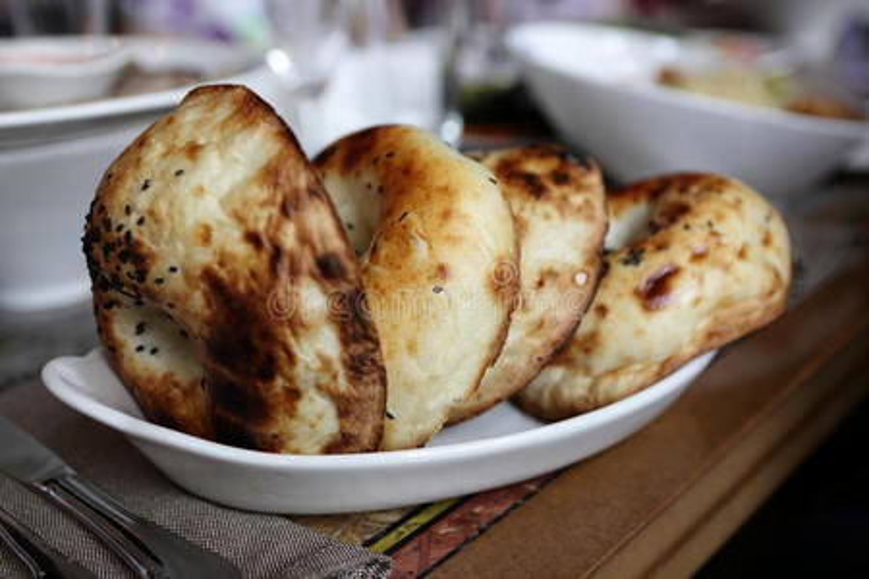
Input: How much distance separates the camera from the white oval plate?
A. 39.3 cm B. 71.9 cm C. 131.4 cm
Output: A
